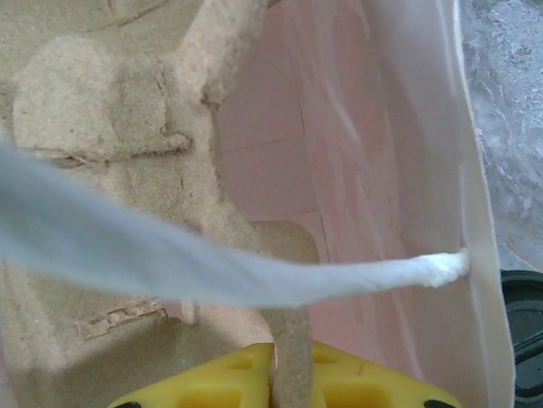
The extra depth of the surface at (x=507, y=129) over the surface at (x=186, y=393) is 22.5cm.
A string stretched from the surface at (x=531, y=2) to the surface at (x=430, y=399) would measure 33.3cm.
In this image, the depth of the surface at (x=430, y=399) is roughly 6.3cm.
From the viewpoint of this photo, the surface at (x=536, y=279) is 19.4cm away.
